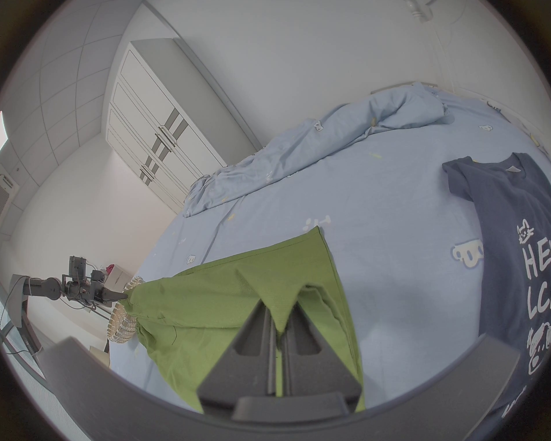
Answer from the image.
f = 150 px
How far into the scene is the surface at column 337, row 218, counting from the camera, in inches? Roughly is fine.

The camera is 9 in from the surface at column 337, row 218.

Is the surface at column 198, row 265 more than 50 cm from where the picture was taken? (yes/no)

No.

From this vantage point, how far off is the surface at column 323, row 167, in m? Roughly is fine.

Estimated at 0.39 m.

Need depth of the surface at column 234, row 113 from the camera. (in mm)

The camera is 1271 mm from the surface at column 234, row 113.

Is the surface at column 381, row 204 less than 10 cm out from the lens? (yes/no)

No.

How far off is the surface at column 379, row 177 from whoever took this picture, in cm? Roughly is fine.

It's roughly 25 cm from the lens.

